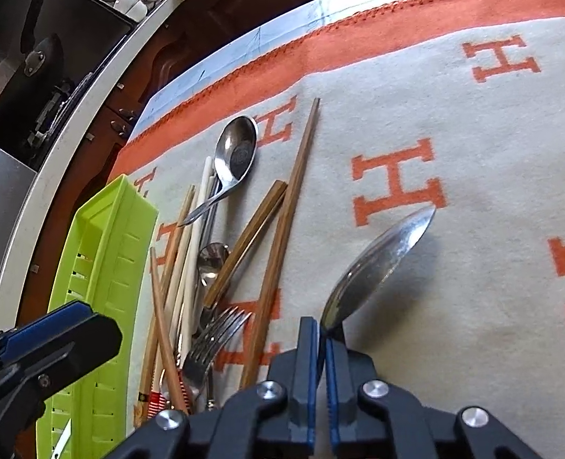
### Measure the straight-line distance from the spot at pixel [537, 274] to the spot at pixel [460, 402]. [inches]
around 2.3 inches

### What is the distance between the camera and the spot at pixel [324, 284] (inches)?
around 6.0 inches

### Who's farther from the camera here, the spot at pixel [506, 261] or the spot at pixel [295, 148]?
the spot at pixel [295, 148]

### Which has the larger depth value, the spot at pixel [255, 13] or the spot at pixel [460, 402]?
the spot at pixel [255, 13]

